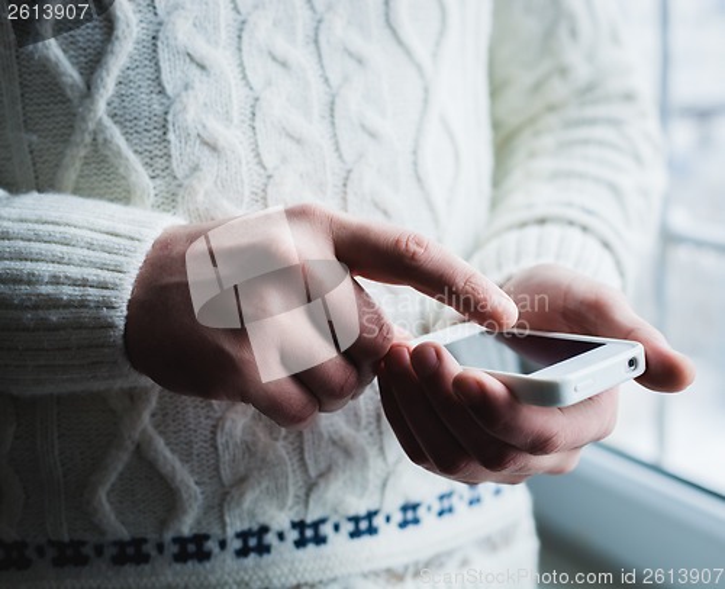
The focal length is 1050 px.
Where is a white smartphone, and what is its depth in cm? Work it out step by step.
Pixel: (543, 361)
Endpoints: (412, 341), (641, 373)
Apparent size = sqrt((641 - 412)**2 + (373 - 341)**2) = 231 px
Physical size ~ 10.5 cm
Depth = focal length * physical size / apparent size = 1050 * 10.5 / 231 = 47.7 cm
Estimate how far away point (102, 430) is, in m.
0.523
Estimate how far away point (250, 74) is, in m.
0.526
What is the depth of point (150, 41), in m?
0.513
